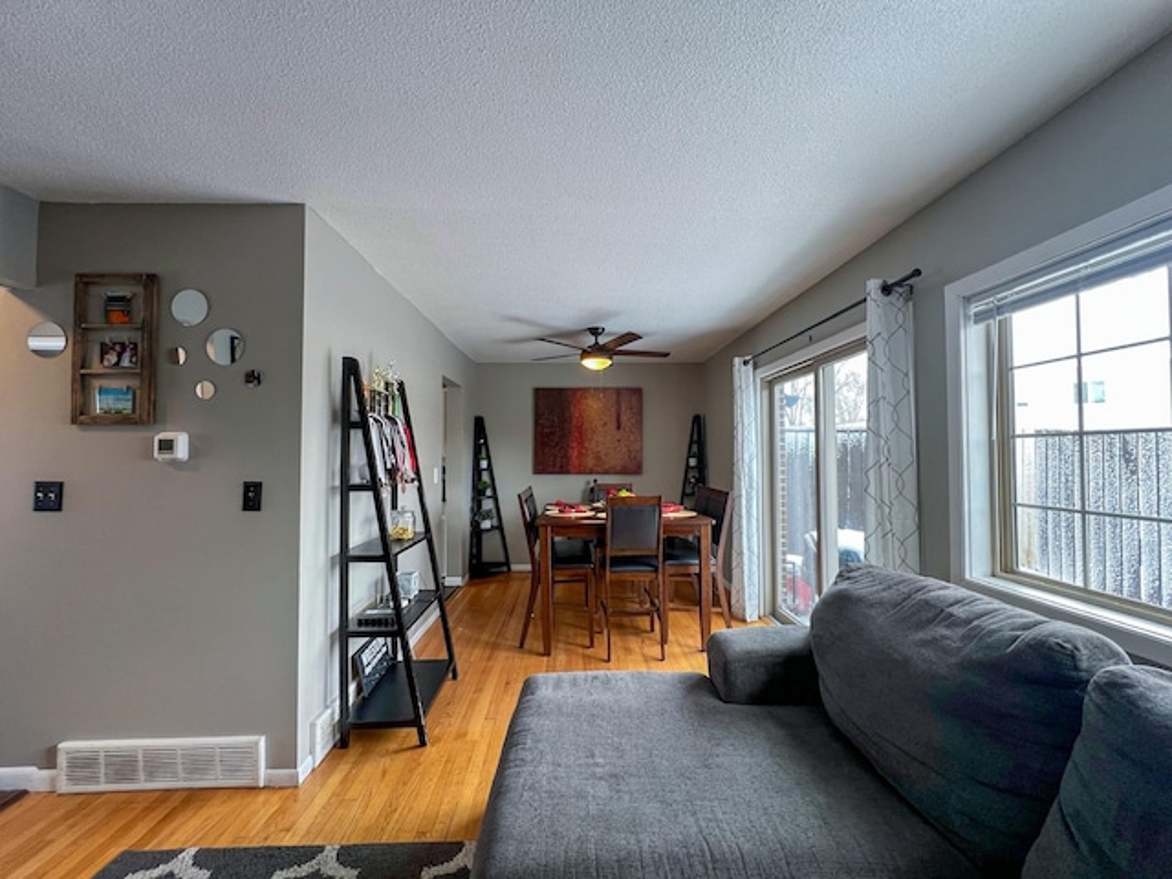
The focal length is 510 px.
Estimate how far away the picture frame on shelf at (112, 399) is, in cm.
197.9
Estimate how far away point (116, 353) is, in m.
1.994
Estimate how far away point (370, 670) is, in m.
2.504
